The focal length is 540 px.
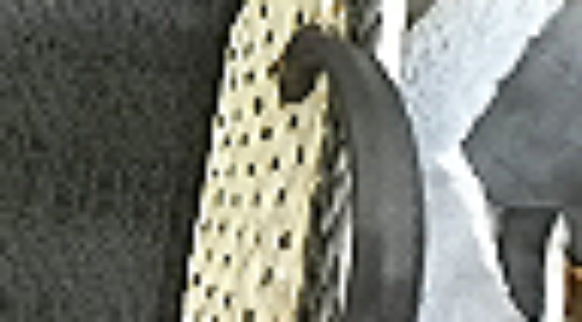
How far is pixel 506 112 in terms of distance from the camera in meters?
0.230

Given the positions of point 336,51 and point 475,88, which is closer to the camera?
point 336,51

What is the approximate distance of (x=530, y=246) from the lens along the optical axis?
9.72 inches

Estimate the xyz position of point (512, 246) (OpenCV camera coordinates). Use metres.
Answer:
(0.098, 0.038, 0.253)

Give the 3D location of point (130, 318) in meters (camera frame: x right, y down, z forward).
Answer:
(-0.090, 0.088, 0.300)

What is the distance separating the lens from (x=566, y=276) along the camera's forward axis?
0.260 meters

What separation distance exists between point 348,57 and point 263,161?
9.5cm

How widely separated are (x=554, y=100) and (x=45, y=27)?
0.847 ft

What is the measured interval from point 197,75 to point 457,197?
16.9 cm

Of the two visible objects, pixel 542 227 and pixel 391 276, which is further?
pixel 542 227

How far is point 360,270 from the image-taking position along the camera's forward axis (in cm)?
10.9

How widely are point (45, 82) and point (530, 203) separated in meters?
0.253

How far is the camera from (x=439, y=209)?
236mm

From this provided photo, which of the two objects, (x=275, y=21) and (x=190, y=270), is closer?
(x=275, y=21)

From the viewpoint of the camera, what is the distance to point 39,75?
29.3 centimetres

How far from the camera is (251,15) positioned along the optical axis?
0.279m

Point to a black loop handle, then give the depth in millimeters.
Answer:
[372,167], 114 millimeters

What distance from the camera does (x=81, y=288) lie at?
0.957ft
